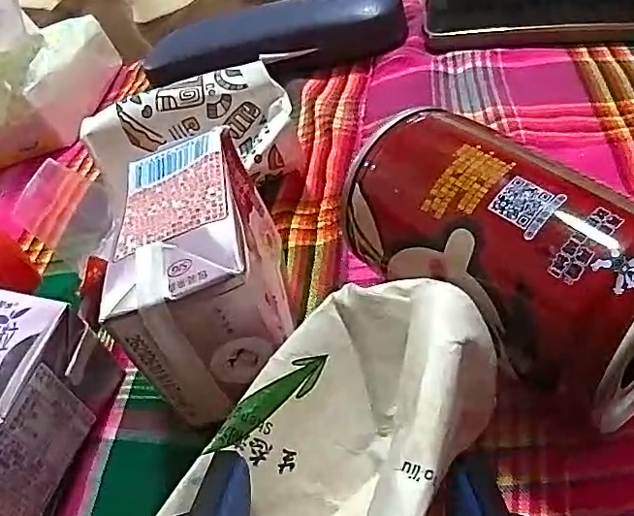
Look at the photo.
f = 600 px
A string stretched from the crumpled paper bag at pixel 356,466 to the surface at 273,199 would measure 12.8 cm.
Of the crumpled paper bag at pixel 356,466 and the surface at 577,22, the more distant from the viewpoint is the surface at 577,22.
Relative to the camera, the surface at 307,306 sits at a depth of 18.0 cm.
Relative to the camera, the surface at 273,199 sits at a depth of 22.3 cm.
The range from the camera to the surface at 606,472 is 11.8 cm.
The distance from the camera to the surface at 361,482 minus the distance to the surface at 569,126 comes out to -9.3 cm.
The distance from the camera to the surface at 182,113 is 22.2 cm.
